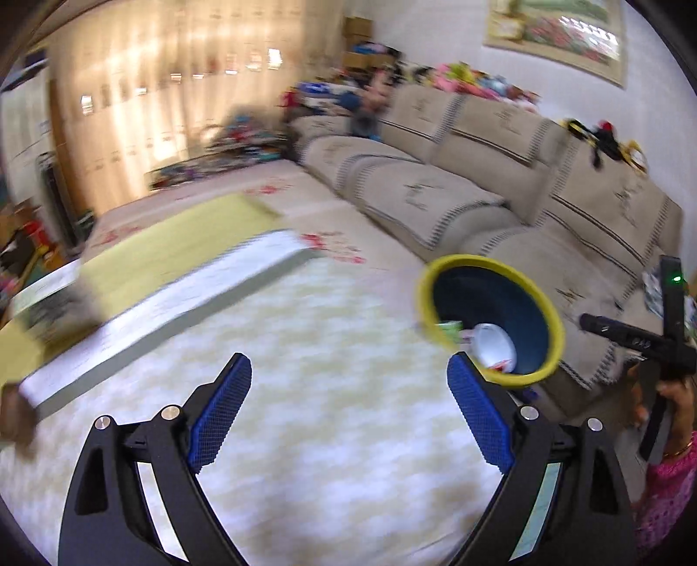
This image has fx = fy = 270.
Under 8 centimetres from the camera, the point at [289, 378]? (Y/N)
N
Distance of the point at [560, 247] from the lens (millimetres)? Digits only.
855
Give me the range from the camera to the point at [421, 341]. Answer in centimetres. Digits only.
22.1
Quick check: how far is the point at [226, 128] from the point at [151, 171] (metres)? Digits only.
0.836
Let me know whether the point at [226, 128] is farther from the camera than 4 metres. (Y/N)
N
